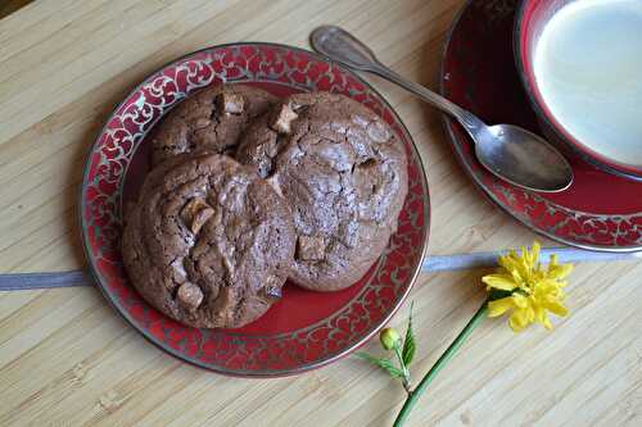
Check whether the width of the red ceramic plate seen at [299, 308] is under 20cm. True or false? true
How far should the jaws open to grab the yellow flower (cm)? Roughly is fine. It's about 4cm across.
What is the true length of the silver spoon, not its size in pixels (cm)? Roughly is fine. Roughly 14cm at its longest.
How long is the chocolate cookie seen at [331, 182] physically (cm)? Roughly is fine. Maybe 8cm.
Okay, and how long is the spoon handle (cm)? Roughly is fine. About 10cm, I think.
Taking depth into account, what's the distance between the red ceramic plate seen at [299, 308] and the spoon handle seen at [371, 64] (cm)? Roughly is fine. My estimate is 13cm.
What's the spatial distance between the chocolate cookie seen at [331, 182] and the silver spoon seen at [487, 139] (cm)? Roughly is fine. I'd say 8cm.
